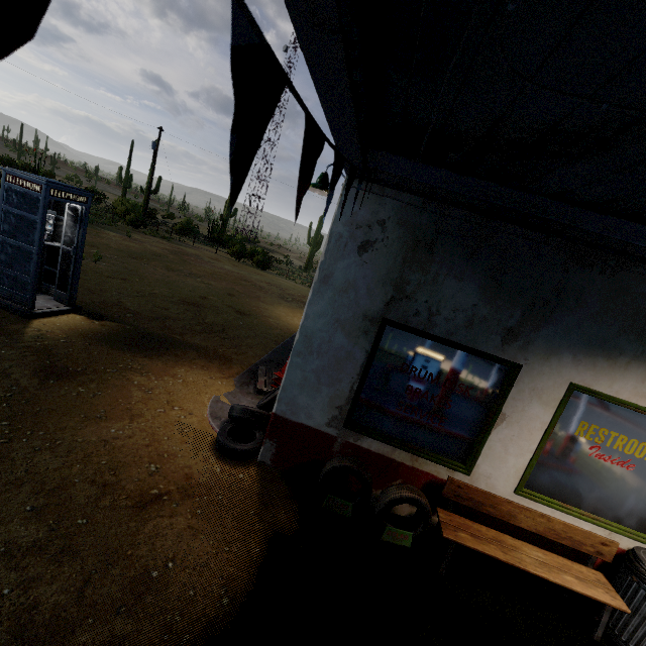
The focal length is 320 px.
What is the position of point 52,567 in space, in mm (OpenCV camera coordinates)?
(-2212, 2006, 2646)

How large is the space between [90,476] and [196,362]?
345cm

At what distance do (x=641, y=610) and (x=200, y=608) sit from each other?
15.0ft

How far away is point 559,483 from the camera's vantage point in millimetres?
4055

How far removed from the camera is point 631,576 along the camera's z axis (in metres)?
3.61

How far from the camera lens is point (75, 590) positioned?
2551 millimetres

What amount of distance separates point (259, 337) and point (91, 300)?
4542mm

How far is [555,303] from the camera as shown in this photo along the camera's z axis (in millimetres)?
3684

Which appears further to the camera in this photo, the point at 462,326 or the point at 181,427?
the point at 181,427

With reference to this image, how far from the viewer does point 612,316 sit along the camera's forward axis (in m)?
3.61

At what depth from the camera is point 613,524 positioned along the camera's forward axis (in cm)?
397

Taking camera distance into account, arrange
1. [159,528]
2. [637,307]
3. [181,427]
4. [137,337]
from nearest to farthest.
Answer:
[159,528] → [637,307] → [181,427] → [137,337]

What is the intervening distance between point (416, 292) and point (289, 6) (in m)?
3.02

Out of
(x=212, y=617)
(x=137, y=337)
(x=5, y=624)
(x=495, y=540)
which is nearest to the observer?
(x=5, y=624)

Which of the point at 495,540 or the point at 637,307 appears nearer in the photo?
the point at 637,307

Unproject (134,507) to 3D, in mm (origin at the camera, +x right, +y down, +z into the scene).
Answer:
(-1950, 1908, 3346)

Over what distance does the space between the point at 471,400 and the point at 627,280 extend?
6.93ft

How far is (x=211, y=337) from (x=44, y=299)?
366cm

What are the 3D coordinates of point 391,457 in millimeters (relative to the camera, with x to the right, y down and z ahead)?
(911, 1802, 4320)

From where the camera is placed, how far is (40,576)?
8.39ft

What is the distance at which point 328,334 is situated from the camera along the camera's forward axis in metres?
4.20

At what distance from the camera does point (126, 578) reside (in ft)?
9.02

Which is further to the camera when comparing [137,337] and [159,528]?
[137,337]
